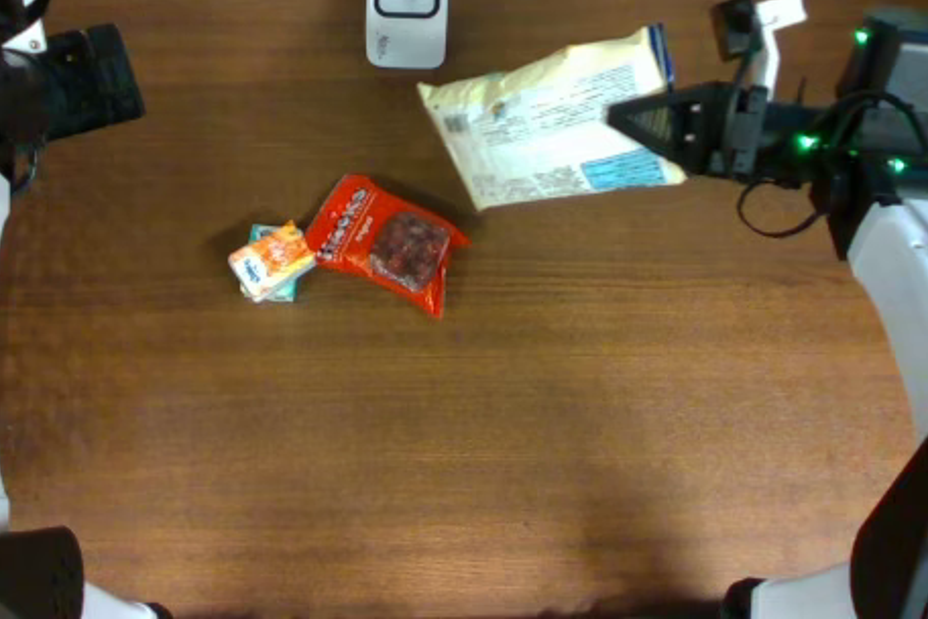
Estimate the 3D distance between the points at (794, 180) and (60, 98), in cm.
51.4
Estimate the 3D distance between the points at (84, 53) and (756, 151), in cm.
46.0
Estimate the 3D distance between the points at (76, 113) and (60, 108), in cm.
2.2
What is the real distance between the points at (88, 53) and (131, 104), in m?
0.046
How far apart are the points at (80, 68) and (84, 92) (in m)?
0.016
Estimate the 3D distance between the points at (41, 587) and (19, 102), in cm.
24.5
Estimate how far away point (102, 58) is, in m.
0.644
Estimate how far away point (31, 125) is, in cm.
50.3
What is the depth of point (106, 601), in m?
0.609
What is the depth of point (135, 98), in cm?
65.2
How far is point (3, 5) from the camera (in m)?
0.519
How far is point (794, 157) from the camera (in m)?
0.657
